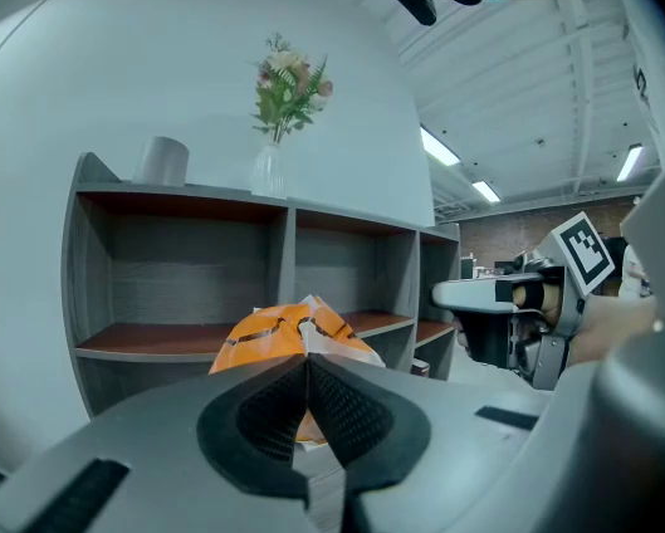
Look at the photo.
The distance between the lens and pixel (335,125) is 47.4 cm.
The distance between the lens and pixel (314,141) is 43.8 cm.
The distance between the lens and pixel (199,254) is 29.8 cm.
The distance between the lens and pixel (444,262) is 61.4 cm.
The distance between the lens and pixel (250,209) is 26.4 cm.
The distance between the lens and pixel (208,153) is 30.2 cm.
